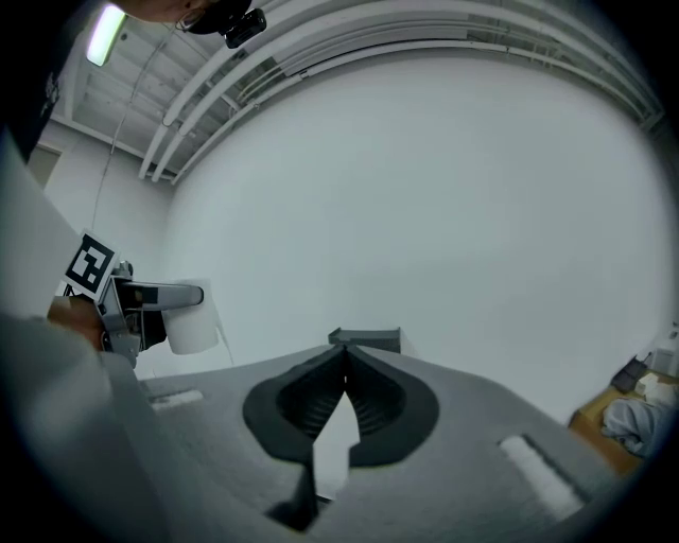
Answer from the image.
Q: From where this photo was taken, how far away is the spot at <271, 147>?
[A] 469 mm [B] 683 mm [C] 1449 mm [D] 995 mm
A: B
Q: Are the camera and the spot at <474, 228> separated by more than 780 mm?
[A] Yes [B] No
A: B
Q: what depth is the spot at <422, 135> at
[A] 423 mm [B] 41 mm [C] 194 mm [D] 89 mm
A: A
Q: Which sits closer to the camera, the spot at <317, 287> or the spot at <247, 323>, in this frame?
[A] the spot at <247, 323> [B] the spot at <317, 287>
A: B
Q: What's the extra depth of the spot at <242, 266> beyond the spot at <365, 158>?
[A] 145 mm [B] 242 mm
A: A
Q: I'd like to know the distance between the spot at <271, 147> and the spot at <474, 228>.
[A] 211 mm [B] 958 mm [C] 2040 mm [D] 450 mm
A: B
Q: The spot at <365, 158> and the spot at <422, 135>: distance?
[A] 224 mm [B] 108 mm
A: A
